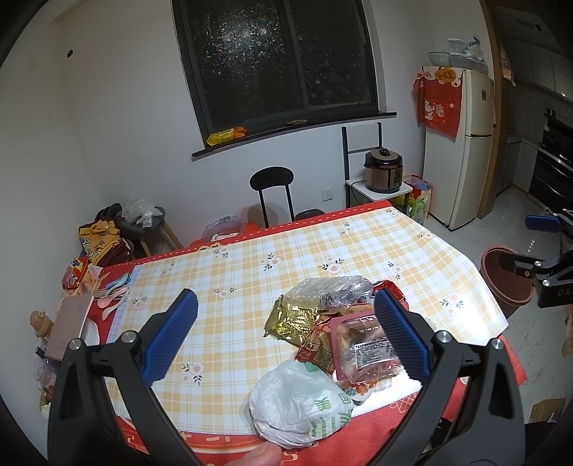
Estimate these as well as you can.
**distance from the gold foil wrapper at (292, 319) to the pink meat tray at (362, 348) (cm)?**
I get 20.3 centimeters.

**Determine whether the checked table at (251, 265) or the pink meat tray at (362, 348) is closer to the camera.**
It looks like the pink meat tray is nearer.

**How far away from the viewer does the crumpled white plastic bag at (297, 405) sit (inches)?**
I'd estimate 10.0 inches.

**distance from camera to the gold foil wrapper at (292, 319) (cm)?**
About 45.4 centimeters.

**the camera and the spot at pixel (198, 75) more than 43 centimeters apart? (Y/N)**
Y

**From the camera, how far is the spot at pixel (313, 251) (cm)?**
The camera is 65.5 centimeters from the spot at pixel (313, 251).

